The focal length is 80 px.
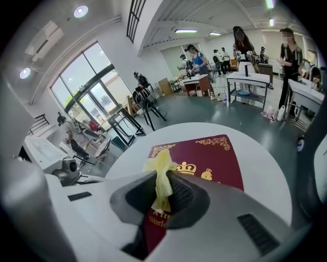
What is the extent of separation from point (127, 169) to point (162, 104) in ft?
8.754

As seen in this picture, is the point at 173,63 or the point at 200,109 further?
the point at 173,63

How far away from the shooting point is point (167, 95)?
360.2 centimetres

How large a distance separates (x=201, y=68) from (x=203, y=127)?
2451 millimetres

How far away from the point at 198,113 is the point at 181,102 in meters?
0.901

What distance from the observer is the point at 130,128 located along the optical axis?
243.8 cm

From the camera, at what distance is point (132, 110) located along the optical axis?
3.214 metres

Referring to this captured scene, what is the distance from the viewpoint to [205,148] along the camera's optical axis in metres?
0.113

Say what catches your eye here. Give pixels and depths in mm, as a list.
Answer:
- maroon book (204, 163): 97 mm
- yellow cloth (160, 168): 95 mm

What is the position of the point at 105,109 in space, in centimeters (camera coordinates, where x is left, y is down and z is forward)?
(296.5, -119.9, 335.9)

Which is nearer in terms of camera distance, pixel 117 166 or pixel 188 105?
pixel 117 166

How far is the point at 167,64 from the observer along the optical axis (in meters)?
3.431

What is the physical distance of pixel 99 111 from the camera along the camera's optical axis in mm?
3253

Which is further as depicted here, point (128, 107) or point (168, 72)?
point (168, 72)

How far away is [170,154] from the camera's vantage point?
0.453 feet

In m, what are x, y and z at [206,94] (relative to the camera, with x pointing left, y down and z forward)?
(-1.366, -1.222, 2.111)

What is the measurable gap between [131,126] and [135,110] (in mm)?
1040

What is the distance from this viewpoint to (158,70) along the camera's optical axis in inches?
132.17
